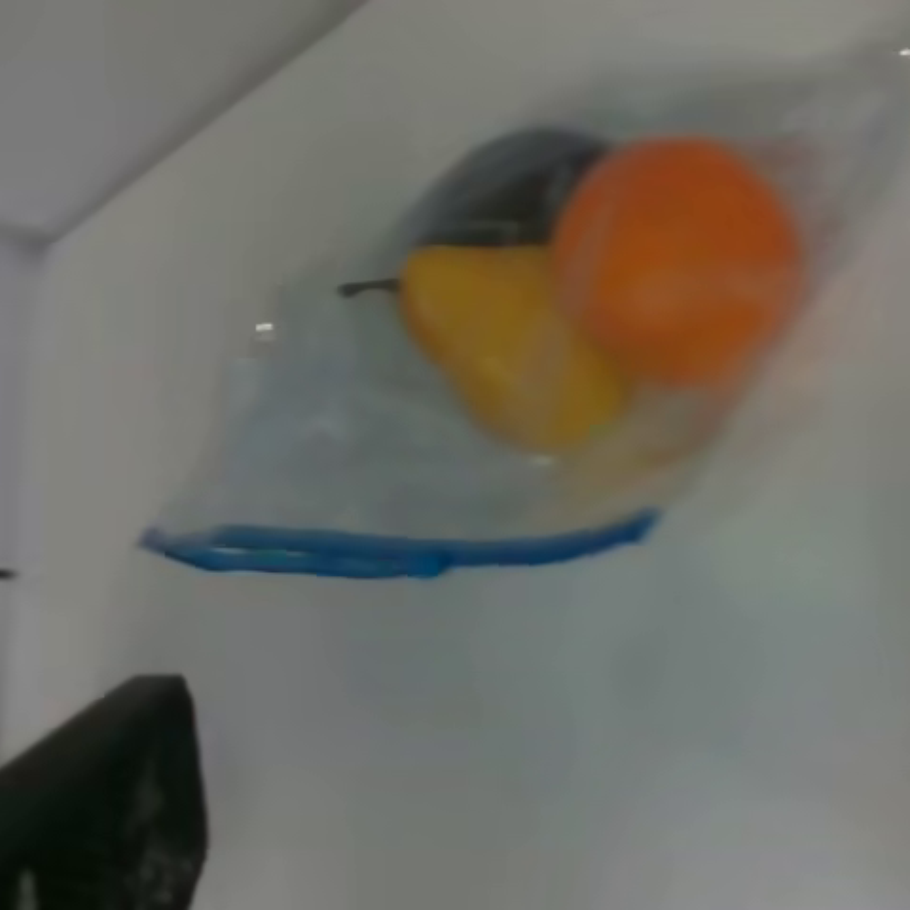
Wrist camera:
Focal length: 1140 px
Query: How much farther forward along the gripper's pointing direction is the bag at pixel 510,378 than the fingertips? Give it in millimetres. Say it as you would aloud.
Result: Two hundred fifty-two millimetres
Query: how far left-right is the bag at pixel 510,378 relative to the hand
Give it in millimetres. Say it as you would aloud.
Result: Left twenty-eight millimetres
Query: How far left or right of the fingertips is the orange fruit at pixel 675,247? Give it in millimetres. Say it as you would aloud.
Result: Right twenty-two millimetres
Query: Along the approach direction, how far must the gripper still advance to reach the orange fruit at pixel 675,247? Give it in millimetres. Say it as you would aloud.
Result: Two hundred twenty-five millimetres
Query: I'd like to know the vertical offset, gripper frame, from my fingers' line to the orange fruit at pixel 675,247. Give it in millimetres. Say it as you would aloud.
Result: Up seven millimetres
